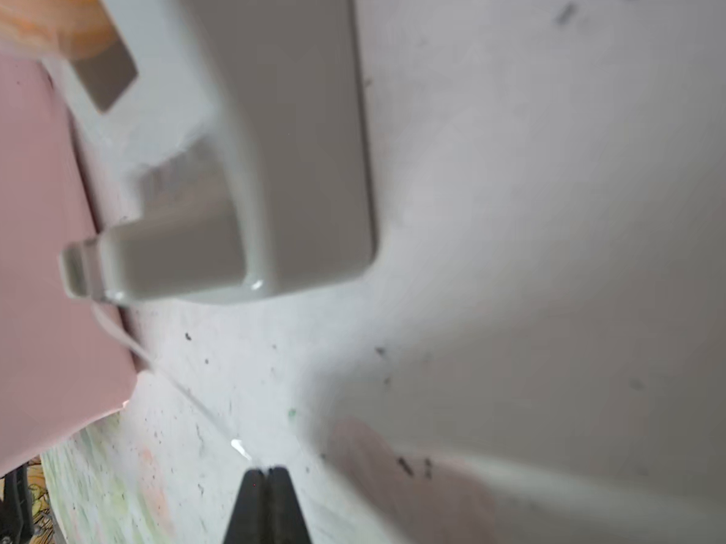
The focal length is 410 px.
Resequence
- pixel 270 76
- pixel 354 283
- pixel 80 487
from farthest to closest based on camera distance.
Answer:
pixel 80 487 → pixel 354 283 → pixel 270 76

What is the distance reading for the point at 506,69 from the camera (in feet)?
0.185

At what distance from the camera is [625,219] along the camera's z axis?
2.16 inches

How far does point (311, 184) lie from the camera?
0.207 ft

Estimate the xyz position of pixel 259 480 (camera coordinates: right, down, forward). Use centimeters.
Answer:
(-2.2, 4.1, 8.6)

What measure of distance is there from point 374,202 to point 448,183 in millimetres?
14

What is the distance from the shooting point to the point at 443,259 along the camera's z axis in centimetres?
6.9

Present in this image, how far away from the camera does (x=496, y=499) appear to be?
2.93 inches

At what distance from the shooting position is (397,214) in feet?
0.234

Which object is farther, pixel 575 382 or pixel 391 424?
pixel 391 424

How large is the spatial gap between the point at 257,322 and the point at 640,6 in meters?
0.090

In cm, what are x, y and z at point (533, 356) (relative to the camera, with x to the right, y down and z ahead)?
(2.3, 1.1, 6.5)

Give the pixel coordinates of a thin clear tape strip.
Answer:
(173,376)

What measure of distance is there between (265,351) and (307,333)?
1.9cm

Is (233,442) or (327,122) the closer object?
(327,122)

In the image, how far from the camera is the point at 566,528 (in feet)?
0.224

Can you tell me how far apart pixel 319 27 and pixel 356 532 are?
0.098 meters

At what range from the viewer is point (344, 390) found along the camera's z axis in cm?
9.2
